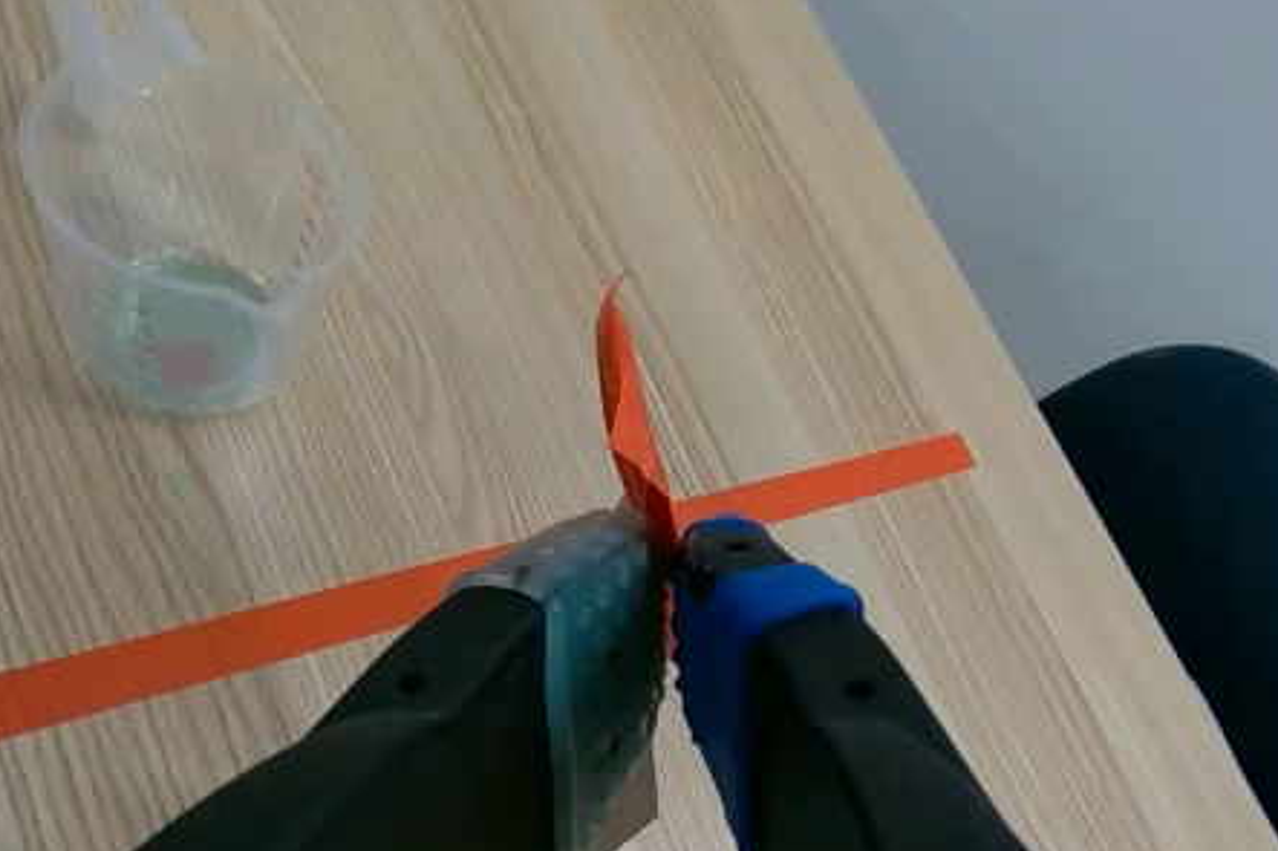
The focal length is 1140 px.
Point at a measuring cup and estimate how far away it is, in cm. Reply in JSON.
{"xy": [200, 197], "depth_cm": 41.9}
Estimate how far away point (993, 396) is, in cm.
57.9
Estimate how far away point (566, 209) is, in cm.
50.1
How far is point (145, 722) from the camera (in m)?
0.338
